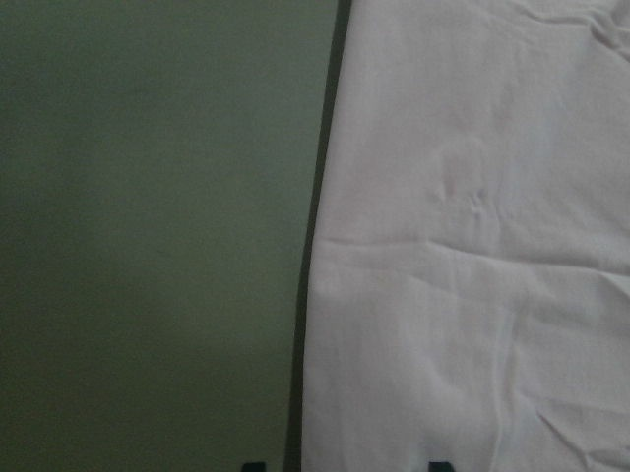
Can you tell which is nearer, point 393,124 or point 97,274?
point 97,274

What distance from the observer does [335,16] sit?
205 mm

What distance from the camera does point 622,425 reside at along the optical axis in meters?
0.194

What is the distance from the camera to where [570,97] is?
21.8cm

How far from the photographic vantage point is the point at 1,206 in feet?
0.548

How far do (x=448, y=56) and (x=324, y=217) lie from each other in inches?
3.84

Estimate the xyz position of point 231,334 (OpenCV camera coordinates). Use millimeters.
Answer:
(-32, 36, 173)

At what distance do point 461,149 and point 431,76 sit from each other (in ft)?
0.120

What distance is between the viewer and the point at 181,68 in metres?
0.189

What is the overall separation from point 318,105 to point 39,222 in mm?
118

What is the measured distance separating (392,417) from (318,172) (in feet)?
0.333

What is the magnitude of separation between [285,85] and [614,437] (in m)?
0.204

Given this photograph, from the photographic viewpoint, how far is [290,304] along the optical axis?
0.180 metres

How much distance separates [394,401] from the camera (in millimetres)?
177

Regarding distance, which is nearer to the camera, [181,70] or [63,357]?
[63,357]

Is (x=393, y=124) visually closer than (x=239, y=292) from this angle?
No

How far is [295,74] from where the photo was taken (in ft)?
0.646

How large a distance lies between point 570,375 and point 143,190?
0.628ft

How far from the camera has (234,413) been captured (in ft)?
0.552

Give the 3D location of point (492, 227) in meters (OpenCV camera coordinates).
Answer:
(0.077, -0.005, 0.198)

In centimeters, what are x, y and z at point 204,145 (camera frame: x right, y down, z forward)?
(-4.5, -3.8, 18.4)
